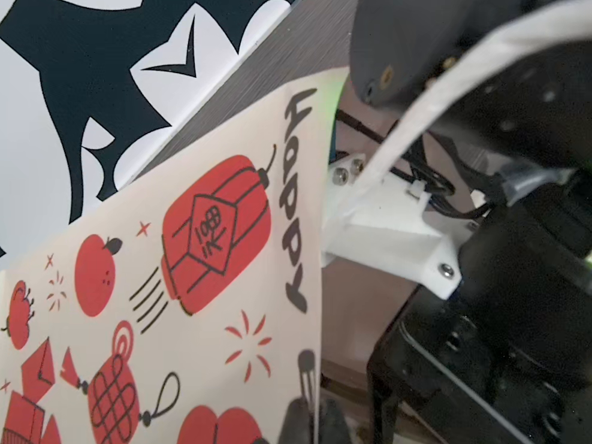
What depth would a depth sensor at the camera report for the surface at (481, 408)? roughly 116 millimeters
Identify the one closer to the camera: the surface at (53, 420) or the surface at (165, 78). the surface at (53, 420)
How far away from the viewer does the surface at (136, 24) sit? roughly 424 millimeters
Judge whether the surface at (225, 78) lies more than 800 millimeters away from the camera. no
Is the surface at (280, 325) less than 300 millimeters out from the lens? yes
depth from camera for the surface at (234, 438) roughly 117 millimeters
